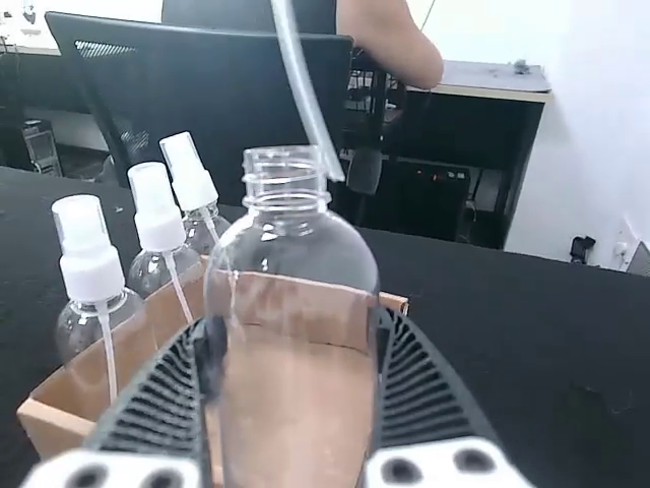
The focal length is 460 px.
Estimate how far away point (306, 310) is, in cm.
10.9
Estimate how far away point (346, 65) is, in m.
0.762
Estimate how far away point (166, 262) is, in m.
0.236
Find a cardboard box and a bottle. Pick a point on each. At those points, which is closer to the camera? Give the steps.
Cardboard box: pixel (55, 422), depth ≈ 19.7 cm
Bottle: pixel (291, 277), depth ≈ 10.8 cm
Compare the depths: 10.8 < 19.7
Answer: bottle
